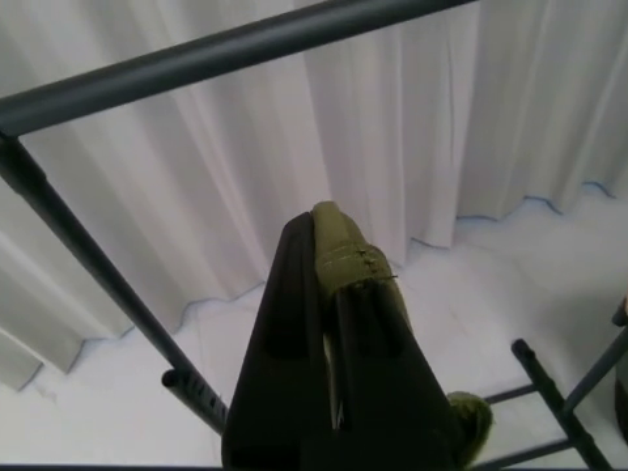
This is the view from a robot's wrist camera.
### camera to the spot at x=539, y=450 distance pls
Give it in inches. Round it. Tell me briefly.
Looking through the camera, the spot at x=539, y=450 is about 42 in away.

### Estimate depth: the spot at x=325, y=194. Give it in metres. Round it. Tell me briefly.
The range from the camera to the spot at x=325, y=194 is 1.19 m.

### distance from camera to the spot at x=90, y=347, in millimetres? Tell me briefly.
From the lens, the spot at x=90, y=347 is about 1428 mm away.

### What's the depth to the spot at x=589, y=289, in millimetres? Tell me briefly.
The range from the camera to the spot at x=589, y=289 is 1342 mm.

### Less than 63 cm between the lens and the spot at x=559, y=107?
No

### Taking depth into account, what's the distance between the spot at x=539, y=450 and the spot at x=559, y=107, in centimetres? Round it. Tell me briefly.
The spot at x=539, y=450 and the spot at x=559, y=107 sit about 93 cm from each other.

